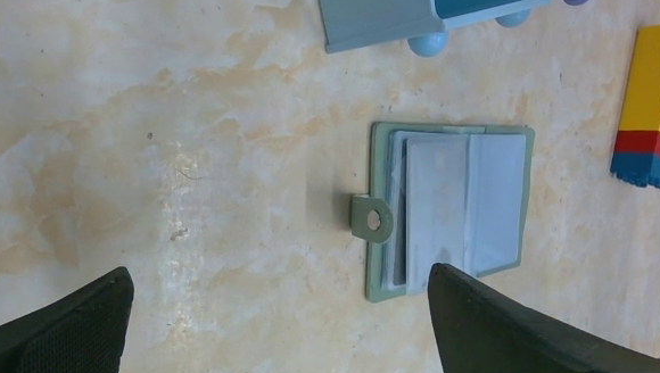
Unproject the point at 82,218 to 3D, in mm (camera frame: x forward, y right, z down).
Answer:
(186, -98, 13)

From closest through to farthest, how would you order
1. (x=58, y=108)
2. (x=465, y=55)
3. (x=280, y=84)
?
(x=58, y=108) → (x=280, y=84) → (x=465, y=55)

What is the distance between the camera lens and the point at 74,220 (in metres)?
0.18

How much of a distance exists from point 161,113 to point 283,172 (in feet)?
0.23

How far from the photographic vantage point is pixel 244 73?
228mm

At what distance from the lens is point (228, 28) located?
0.22 metres

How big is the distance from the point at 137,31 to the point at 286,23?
0.244 ft

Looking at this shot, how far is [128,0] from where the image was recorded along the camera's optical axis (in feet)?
0.63

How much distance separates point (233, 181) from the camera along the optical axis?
0.23 meters

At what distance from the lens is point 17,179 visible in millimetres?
170

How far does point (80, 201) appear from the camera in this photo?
0.605 ft

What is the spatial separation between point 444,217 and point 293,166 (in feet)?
0.36

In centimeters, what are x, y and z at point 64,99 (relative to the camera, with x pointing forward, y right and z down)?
(17.9, -10.1, -3.3)

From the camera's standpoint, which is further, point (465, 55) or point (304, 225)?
point (465, 55)

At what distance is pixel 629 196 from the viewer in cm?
51.8

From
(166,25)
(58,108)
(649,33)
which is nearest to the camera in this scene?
(58,108)

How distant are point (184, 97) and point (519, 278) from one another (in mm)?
305

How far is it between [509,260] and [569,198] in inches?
4.18

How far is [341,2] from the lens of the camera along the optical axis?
9.45 inches

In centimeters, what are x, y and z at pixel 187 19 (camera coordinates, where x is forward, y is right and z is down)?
(20.8, -6.1, -7.1)

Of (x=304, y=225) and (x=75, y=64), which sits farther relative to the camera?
(x=304, y=225)

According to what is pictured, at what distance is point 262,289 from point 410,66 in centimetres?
15.6
